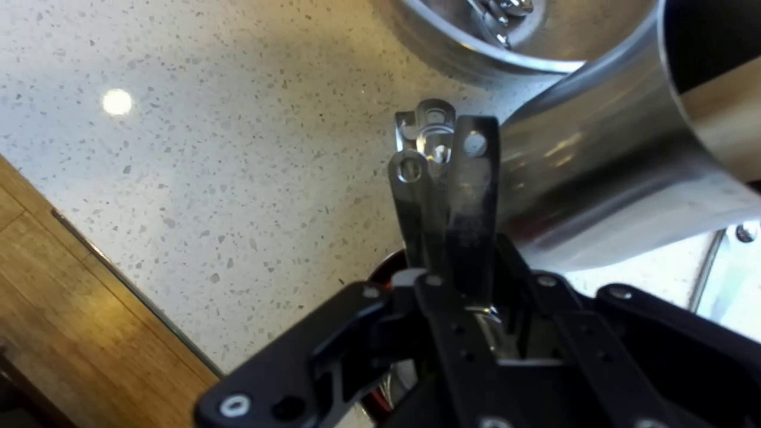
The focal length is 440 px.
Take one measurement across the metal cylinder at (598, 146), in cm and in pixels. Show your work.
Actual size ≈ 6.9 cm
Endpoints: (567, 77), (646, 250)
Apparent size = √((646 − 567)² + (250 − 77)²) = 190 px
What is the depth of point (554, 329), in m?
0.10
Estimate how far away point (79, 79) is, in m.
0.24
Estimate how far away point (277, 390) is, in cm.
8.5
